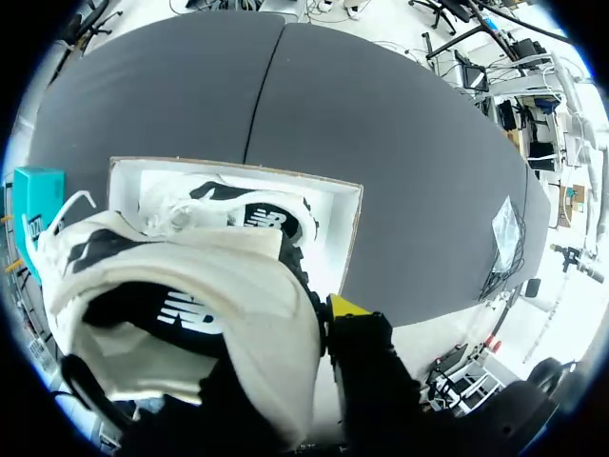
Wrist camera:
- is pixel 447,206 further away than 20 cm from cam
(Y/N)
- Y
- For this image, is pixel 342,155 less than 18 cm away from the camera? (Y/N)
- N
- does the camera sit more than 20 cm from pixel 296,64
(Y/N)
- Y
- Need to know if pixel 430,173 is further from the camera than pixel 428,335. (Y/N)
- N
- How far are pixel 449,168 and pixel 296,64 from each other? Measure in cm. Tell me briefly.
- About 42.0 cm.
